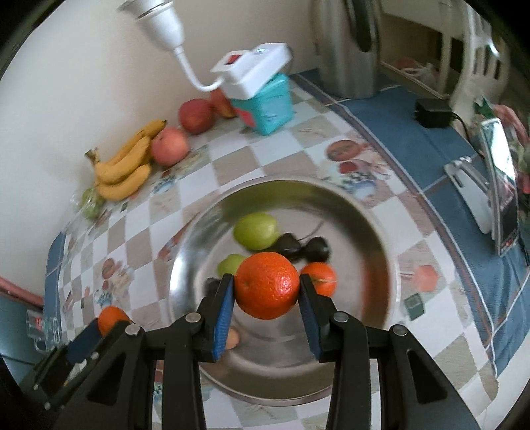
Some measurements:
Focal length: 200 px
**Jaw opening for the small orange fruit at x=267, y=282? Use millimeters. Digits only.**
36

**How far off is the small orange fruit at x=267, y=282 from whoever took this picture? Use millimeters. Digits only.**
102

